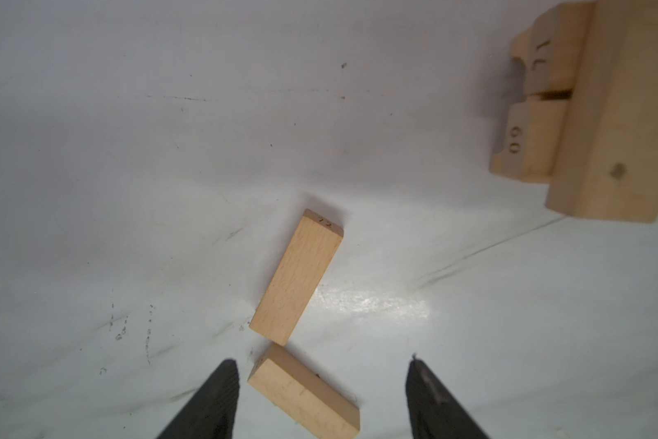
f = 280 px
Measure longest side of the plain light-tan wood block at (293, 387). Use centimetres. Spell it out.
Eight centimetres.
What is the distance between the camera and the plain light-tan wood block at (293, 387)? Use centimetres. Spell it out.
Seventeen centimetres.
